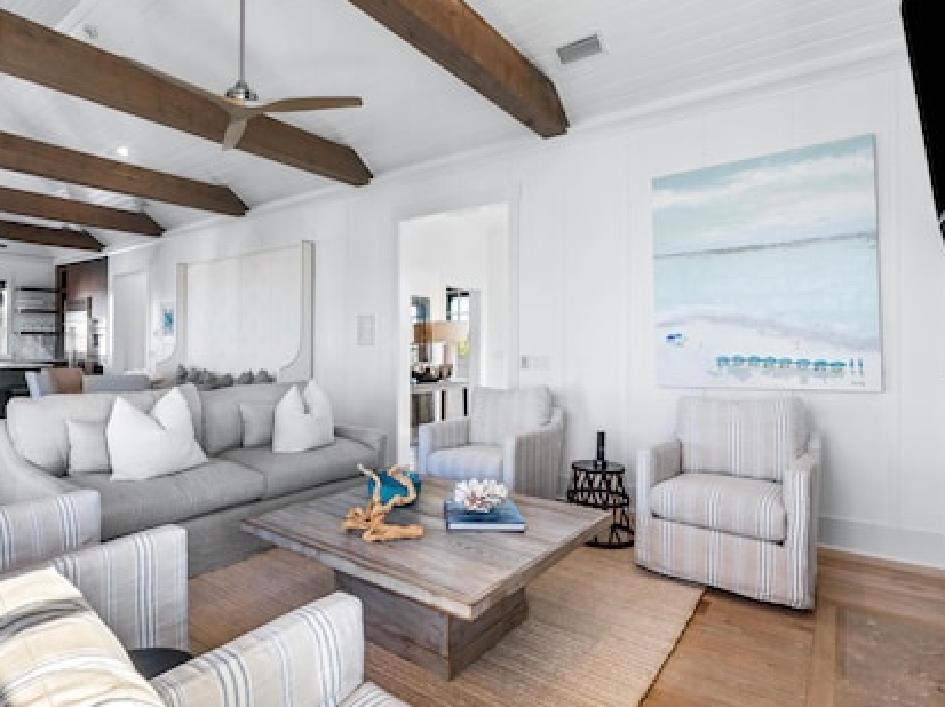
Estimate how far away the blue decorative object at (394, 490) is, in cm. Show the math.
Endpoints: (365, 485), (421, 490)
Physical size ~ 25.2 cm
Size in pixels = sqrt((421 - 365)**2 + (490 - 485)**2) = 56 px
Focal length ~ 600 px
Depth = focal length * physical size / size in pixels = 600 * 25.2 / 56 = 270.0 cm
